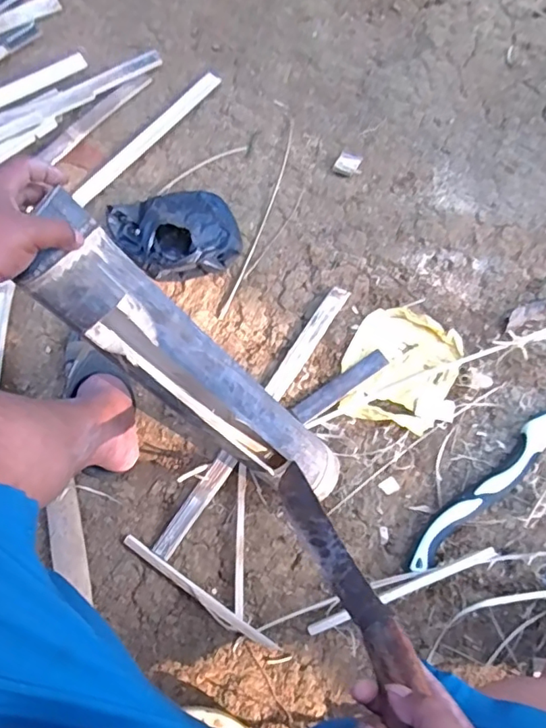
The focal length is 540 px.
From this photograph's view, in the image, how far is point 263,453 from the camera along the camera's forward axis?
68.4cm

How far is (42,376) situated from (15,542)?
503mm

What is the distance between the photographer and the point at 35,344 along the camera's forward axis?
87.3 cm

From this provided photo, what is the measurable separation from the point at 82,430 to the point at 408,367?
1.600 feet

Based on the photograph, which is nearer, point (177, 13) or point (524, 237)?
point (524, 237)

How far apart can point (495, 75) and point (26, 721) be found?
1.241 metres

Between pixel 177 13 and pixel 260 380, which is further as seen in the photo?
pixel 177 13

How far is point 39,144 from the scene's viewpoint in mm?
986

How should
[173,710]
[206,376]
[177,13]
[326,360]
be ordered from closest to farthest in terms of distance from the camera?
[173,710]
[206,376]
[326,360]
[177,13]

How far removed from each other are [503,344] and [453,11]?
0.752 meters

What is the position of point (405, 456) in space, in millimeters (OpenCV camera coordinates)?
(191, 139, 788)

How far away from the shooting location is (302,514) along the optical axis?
574 mm

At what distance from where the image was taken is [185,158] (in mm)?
1047

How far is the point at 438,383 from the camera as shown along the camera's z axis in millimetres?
831

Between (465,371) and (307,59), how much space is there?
0.688m

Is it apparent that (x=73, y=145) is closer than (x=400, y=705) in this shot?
No

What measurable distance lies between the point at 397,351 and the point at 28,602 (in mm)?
641

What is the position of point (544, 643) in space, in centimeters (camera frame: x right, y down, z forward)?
(35.6, 36.9, 68.2)

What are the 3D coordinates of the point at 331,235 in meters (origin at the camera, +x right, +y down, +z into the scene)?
(0.097, -0.208, 0.959)

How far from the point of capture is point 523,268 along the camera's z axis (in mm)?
928

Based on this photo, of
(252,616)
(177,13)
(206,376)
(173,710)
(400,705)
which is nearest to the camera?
(400,705)

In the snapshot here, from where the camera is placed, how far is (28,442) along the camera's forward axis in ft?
1.655

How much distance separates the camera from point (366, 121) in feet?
3.478
